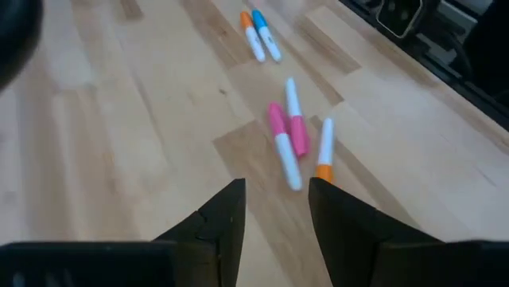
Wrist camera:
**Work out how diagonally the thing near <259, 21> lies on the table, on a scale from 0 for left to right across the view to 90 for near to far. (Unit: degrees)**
73 deg

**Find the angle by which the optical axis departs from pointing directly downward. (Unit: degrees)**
30 deg

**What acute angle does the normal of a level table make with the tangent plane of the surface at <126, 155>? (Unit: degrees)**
90 deg

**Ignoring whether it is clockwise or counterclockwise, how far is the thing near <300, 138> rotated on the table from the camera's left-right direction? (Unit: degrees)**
82 deg

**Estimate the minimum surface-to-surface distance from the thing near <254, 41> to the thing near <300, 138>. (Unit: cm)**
4 centimetres

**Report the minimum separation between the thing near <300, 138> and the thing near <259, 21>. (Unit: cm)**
3 centimetres

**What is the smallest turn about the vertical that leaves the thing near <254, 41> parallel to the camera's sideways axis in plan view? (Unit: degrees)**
76 deg

